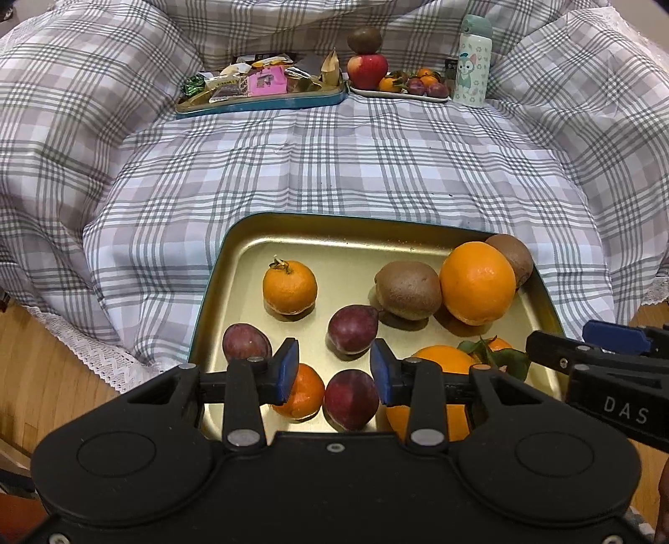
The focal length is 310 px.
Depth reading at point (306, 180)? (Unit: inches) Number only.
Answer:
13.7
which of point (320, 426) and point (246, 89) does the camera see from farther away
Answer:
point (246, 89)
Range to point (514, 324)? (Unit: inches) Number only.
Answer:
10.4
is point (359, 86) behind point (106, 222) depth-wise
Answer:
yes
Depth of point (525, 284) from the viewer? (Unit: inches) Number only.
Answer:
11.2
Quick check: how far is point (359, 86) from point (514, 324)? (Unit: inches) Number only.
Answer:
18.9
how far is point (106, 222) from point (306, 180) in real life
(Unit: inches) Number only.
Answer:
10.1
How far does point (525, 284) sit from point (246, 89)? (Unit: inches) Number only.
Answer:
20.0
